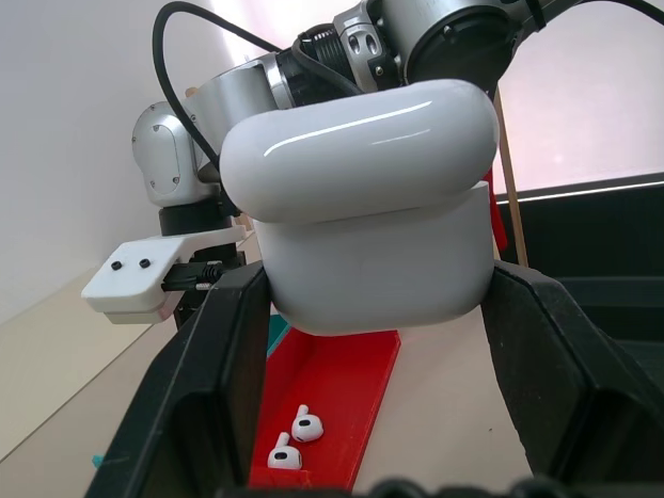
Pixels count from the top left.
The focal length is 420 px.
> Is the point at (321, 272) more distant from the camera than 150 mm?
nope
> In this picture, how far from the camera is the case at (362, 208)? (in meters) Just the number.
0.079
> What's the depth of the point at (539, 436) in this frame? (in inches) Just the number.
2.7
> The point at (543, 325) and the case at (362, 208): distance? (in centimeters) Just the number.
3.7
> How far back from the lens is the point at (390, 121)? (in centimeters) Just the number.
7.2
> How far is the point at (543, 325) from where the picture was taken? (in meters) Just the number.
0.067
